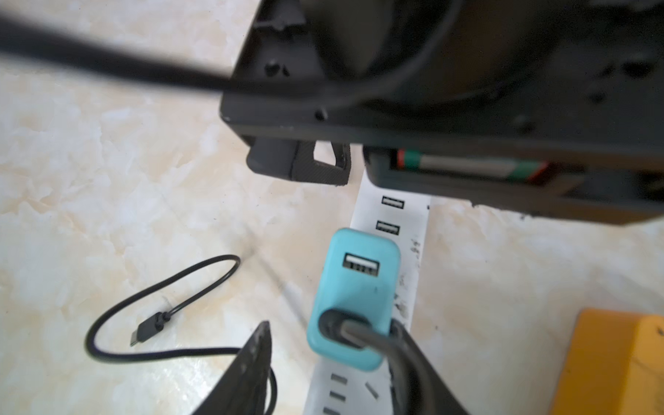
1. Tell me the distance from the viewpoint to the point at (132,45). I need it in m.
0.221
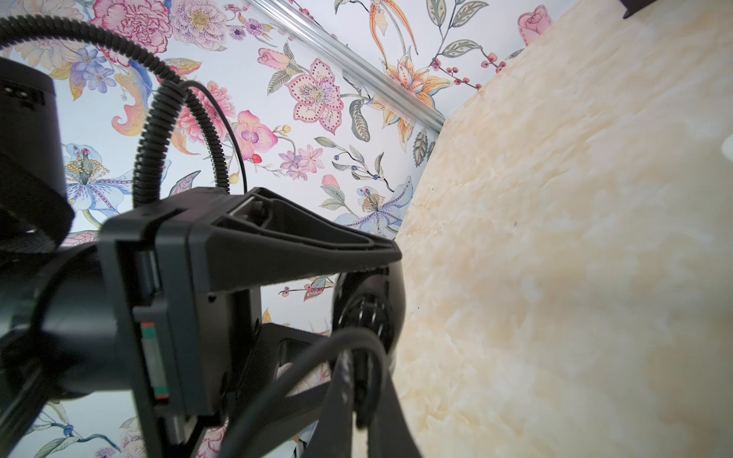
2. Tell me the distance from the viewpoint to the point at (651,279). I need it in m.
0.143
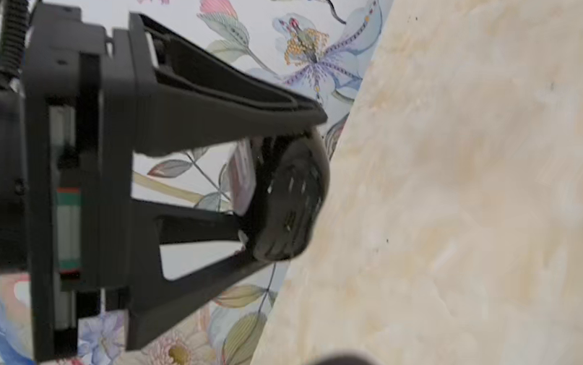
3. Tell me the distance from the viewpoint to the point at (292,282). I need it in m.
0.516
